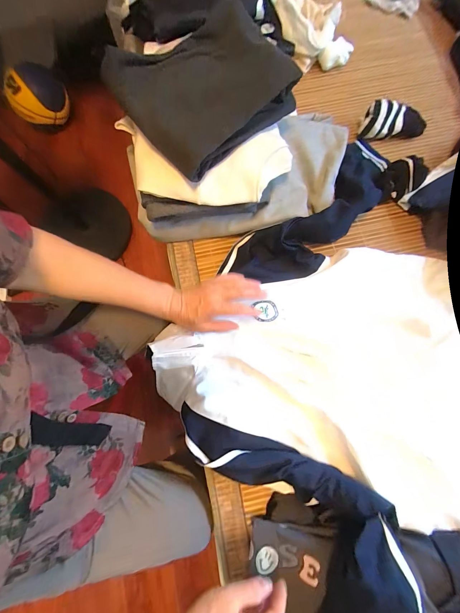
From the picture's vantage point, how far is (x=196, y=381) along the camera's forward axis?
0.489 meters

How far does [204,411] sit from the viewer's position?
46.5 cm

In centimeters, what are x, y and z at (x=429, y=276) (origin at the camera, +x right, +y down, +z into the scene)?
(39.0, -5.9, 52.5)

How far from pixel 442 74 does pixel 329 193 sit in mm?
484

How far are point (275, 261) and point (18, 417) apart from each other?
0.437 meters

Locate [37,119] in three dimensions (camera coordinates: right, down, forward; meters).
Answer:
(-0.739, -0.720, 1.033)

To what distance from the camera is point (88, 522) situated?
371 millimetres

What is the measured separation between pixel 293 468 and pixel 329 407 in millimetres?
113

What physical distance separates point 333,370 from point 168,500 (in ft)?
1.151

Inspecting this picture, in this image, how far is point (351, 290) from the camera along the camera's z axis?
49.8 centimetres

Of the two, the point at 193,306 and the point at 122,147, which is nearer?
the point at 193,306

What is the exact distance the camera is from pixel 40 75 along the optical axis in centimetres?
98.4

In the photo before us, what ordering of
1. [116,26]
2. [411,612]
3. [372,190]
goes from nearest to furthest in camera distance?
[411,612]
[372,190]
[116,26]

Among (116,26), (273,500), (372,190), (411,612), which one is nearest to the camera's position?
(411,612)

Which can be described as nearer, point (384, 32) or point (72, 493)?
point (72, 493)

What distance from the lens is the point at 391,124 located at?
0.579m

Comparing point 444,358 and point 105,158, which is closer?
point 444,358

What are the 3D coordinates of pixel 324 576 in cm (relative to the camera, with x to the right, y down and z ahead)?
(13.6, 39.0, 38.7)

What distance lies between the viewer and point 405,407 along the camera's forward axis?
0.450 metres

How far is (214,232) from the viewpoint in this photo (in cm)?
55.0

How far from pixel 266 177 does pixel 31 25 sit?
103.2 centimetres

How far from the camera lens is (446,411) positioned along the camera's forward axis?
0.454 meters

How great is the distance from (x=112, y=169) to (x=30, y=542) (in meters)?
1.367
